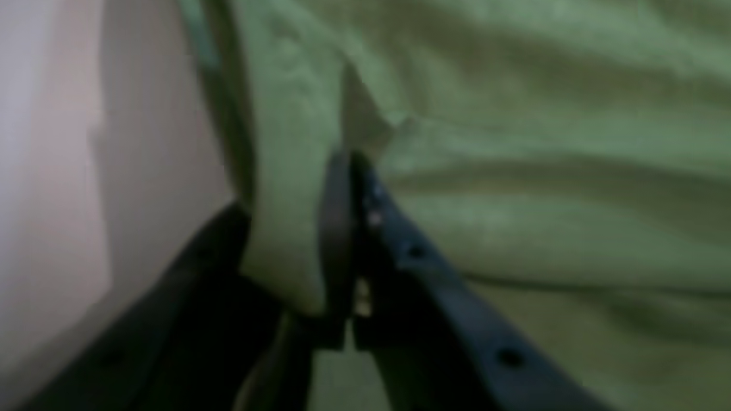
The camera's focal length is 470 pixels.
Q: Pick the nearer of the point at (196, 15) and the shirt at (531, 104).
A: the point at (196, 15)
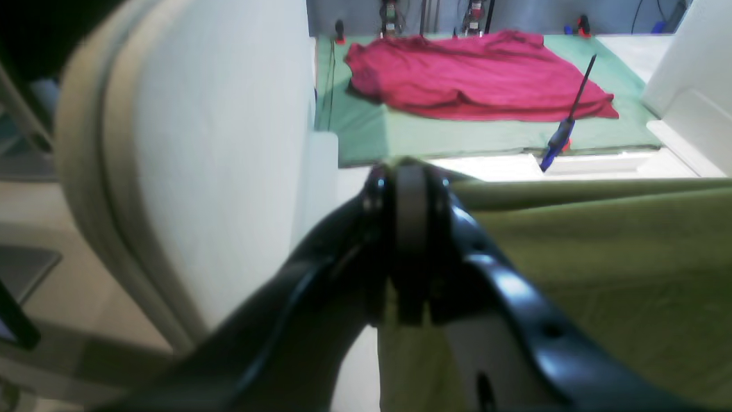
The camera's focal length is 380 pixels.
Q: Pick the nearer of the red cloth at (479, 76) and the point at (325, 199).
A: the point at (325, 199)
